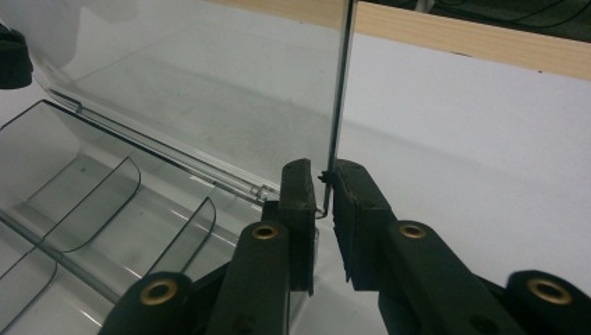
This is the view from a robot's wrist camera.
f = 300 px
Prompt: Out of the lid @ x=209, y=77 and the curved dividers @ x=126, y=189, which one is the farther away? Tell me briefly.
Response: The more distant is the curved dividers.

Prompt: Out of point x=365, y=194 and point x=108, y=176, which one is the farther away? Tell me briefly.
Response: The more distant is point x=108, y=176.

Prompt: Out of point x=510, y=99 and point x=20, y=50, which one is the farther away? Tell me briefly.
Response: The more distant is point x=510, y=99.

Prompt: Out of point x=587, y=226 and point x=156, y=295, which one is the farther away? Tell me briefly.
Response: The more distant is point x=587, y=226.

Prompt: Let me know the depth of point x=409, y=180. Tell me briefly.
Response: Point x=409, y=180 sits about 18.1 centimetres away.

